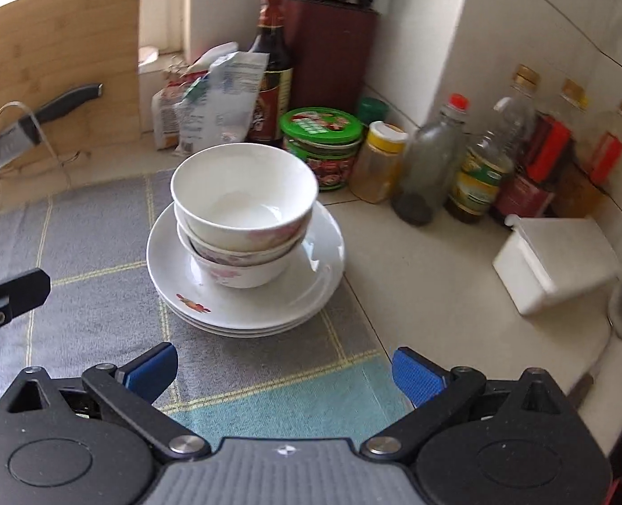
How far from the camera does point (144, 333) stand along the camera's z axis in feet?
0.866

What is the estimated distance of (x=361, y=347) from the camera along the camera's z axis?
29.2 cm

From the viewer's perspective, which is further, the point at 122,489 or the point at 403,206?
the point at 403,206

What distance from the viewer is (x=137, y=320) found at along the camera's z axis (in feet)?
0.886

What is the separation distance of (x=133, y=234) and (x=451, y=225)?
41.0cm

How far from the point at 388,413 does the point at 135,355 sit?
223 millimetres

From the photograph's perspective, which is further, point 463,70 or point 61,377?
point 463,70

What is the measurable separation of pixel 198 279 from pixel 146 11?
486 millimetres

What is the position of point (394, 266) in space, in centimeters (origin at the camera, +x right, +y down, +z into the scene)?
(9.4, 1.5, 36.6)

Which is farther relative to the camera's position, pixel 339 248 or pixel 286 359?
pixel 339 248

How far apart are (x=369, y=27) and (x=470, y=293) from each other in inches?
14.60

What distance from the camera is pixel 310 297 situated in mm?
280

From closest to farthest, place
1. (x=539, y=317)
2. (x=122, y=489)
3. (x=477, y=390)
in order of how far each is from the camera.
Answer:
1. (x=122, y=489)
2. (x=477, y=390)
3. (x=539, y=317)

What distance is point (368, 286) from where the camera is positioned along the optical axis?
341 mm

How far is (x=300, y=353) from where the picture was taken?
0.913 ft

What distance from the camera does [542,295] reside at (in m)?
0.309

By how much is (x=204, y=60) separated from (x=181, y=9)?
16.0 cm

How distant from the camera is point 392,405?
257mm

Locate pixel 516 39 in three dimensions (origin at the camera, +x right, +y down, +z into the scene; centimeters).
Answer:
(26.6, -27.2, 29.8)

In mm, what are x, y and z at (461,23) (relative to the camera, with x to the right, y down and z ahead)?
(171, -253, 276)

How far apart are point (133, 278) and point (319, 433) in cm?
22.8

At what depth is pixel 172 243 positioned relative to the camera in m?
0.300

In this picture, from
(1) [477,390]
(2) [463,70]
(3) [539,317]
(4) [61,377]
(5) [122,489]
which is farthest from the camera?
(3) [539,317]
